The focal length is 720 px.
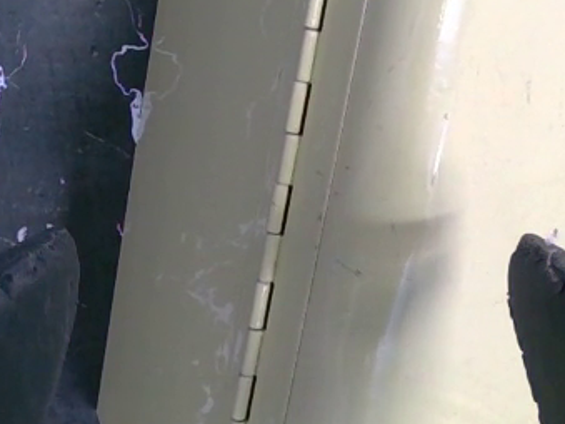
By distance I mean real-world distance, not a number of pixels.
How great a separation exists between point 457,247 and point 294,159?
0.139 feet

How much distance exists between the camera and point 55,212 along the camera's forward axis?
330mm

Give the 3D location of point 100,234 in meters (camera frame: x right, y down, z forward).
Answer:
(-0.084, 0.010, 0.340)

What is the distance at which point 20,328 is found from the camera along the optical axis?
0.381 ft

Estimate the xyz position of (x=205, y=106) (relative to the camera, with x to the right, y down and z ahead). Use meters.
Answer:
(-0.025, -0.034, 0.232)

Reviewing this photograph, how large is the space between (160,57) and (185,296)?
11.5cm

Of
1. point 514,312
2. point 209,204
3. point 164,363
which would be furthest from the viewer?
point 164,363

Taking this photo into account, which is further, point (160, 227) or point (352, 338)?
point (160, 227)

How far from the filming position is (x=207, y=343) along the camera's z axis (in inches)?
8.33

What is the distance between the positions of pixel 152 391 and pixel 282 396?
101 millimetres

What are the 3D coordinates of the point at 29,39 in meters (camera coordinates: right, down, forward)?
(-0.108, -0.073, 0.303)

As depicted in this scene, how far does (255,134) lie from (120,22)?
0.16 metres

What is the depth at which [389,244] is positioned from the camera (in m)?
0.15

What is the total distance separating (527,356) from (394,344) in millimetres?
31

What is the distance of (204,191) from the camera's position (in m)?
0.23

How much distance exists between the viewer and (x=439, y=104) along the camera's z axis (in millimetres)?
147

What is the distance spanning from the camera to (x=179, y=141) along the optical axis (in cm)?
26.1

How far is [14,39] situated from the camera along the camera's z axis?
30.1 centimetres

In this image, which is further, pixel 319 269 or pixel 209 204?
pixel 209 204

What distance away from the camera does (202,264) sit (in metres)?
0.22

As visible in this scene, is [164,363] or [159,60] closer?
[164,363]

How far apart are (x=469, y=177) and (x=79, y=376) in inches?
10.19

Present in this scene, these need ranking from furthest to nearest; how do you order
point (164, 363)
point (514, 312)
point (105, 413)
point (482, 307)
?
point (105, 413), point (164, 363), point (482, 307), point (514, 312)
